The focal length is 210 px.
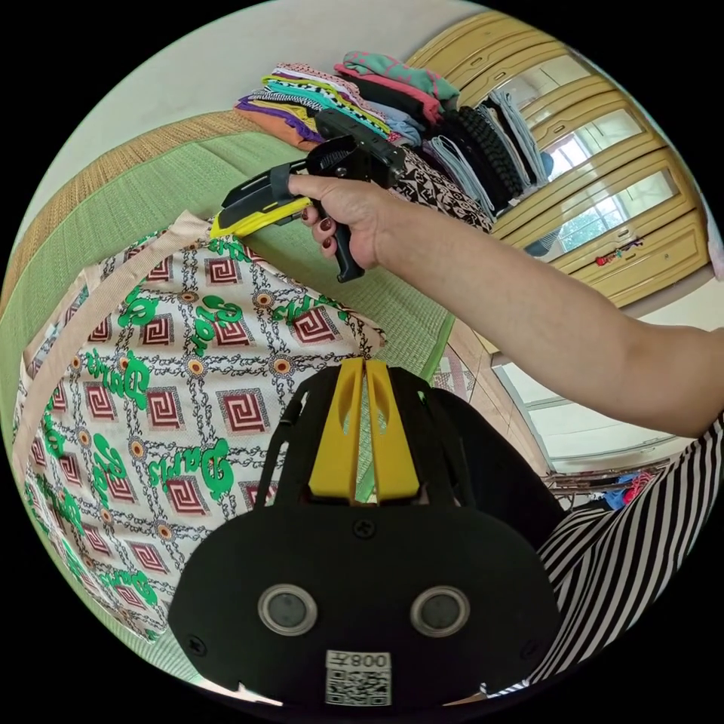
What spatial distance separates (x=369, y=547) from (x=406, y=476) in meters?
0.028

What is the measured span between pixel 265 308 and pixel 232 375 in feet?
0.288

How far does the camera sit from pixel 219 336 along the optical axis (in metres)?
0.198

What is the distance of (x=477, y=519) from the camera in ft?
0.152

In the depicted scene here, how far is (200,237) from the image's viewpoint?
20.9 centimetres

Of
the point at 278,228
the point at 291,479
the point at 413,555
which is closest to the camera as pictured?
the point at 413,555

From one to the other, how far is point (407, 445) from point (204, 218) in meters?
0.393

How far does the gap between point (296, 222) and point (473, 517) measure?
0.405 metres

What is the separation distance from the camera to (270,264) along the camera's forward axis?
247mm

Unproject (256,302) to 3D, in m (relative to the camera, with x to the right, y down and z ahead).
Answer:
(-0.130, -0.079, 0.229)

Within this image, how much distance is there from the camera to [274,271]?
0.804 ft

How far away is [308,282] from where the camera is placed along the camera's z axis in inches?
10.87

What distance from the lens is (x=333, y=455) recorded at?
73mm

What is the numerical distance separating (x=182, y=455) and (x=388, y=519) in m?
0.206

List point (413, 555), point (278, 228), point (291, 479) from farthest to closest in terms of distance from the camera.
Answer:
1. point (278, 228)
2. point (291, 479)
3. point (413, 555)

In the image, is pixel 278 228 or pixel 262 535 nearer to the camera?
pixel 262 535

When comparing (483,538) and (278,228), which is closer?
(483,538)

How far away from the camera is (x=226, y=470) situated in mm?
163

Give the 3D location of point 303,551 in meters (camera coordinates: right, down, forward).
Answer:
(-0.016, 0.046, 0.041)

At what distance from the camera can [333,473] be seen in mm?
67

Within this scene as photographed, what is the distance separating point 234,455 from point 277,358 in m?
0.110

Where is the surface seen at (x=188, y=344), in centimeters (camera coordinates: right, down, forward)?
(-18.7, -2.6, 17.8)
